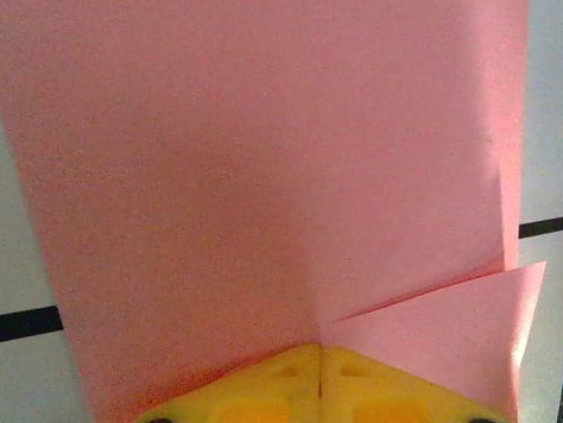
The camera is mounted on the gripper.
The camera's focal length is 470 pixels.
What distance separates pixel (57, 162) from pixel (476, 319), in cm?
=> 10.1 cm
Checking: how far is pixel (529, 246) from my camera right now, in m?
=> 0.124 m
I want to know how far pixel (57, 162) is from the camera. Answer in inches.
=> 2.6 in
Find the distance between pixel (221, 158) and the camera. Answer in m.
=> 0.077 m
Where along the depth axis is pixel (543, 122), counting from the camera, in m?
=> 0.115 m
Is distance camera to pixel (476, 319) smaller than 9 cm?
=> no
